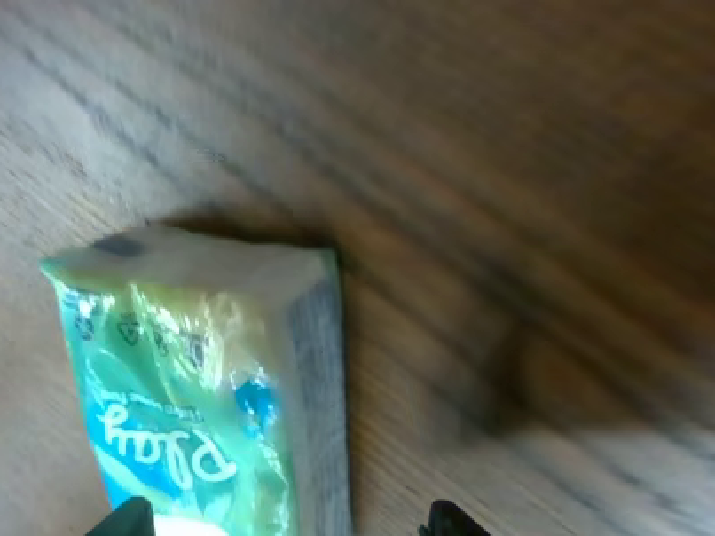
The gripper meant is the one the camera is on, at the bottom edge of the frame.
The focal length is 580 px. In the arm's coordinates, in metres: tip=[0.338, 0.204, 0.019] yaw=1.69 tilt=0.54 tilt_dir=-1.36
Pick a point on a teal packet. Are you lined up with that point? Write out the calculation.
Teal packet: pixel (183, 309)
Going straight down, the gripper lands at: (293, 519)
Error right in the image ≈ -0.019 m
Error up in the image ≈ 0.034 m
Image right, in the arm's axes = (cos(yaw), sin(yaw)) = (cos(1.69), sin(1.69)) = (-0.119, 0.993)
Image up, in the arm's axes = (-sin(yaw), cos(yaw)) = (-0.993, -0.119)
Move = error right × image right + error up × image up = -0.019 × (-0.119, 0.993) + 0.034 × (-0.993, -0.119) = (-0.032, -0.023) m
Target = tip + move = (0.338, 0.204) + (-0.032, -0.023) = (0.306, 0.181) m
Distance to move = √((-0.032)² + (-0.023)²) = 0.039 m
Lined up (within 0.02 m)? 0.039 ≥ 0.02, so no
